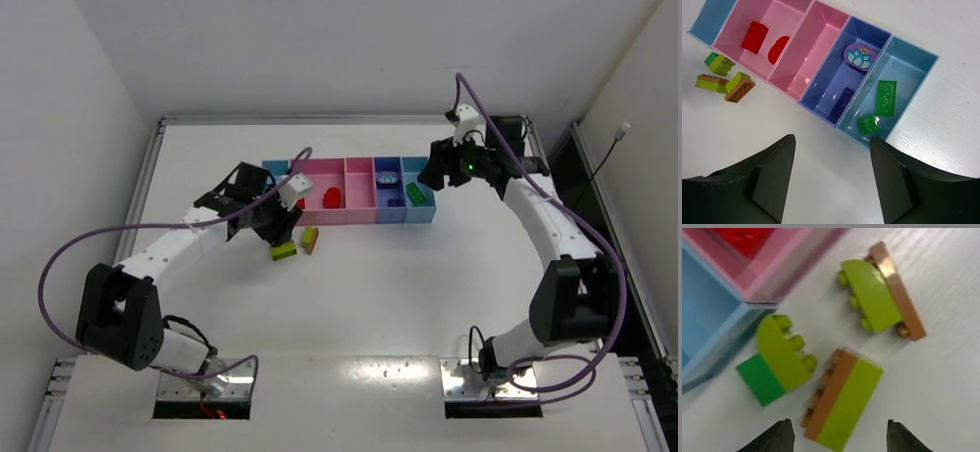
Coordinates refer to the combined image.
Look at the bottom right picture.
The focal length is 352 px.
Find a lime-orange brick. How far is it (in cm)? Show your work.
Position in the image: (849, 401)
Edges: (818, 442), (861, 356)
Size in pixels = √((861 - 818)² + (442 - 356)²) = 96 px
Real size ≈ 6.4 cm
Depth = focal length · real size / size in pixels = 352 · 6.4 / 96 = 23.5 cm
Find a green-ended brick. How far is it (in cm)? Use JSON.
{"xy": [775, 362], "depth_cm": 22.3}
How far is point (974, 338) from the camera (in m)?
0.25
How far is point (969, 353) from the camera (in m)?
0.25
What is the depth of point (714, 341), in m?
0.18
